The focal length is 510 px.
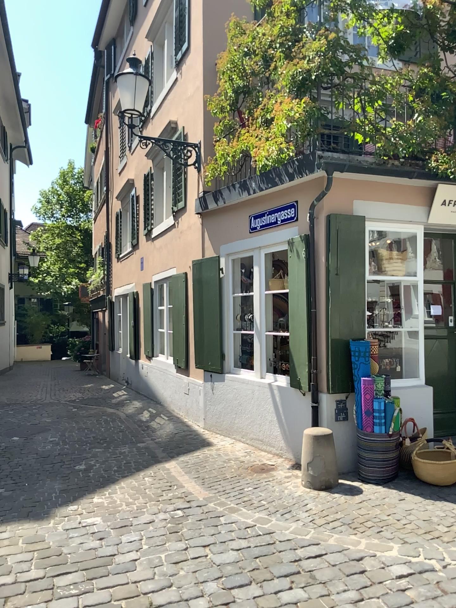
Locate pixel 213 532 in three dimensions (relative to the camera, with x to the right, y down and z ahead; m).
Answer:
(-0.11, 1.63, 3.59)

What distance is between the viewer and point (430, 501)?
13.4 ft

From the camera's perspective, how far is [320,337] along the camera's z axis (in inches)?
193

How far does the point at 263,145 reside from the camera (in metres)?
4.83

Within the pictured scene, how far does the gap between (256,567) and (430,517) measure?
4.79ft

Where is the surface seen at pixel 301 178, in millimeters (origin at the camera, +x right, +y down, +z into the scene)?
(714, -1219, 4965)

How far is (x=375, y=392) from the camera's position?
4.57m

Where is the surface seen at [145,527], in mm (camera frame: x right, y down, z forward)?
(-619, 1657, 3723)

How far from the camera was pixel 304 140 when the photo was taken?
4.92 metres

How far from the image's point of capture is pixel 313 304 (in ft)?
16.1

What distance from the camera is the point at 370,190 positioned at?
4977mm

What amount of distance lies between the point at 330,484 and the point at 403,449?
0.77m

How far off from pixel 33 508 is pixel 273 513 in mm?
2007

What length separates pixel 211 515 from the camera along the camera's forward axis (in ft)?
12.7

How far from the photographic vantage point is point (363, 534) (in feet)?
11.4
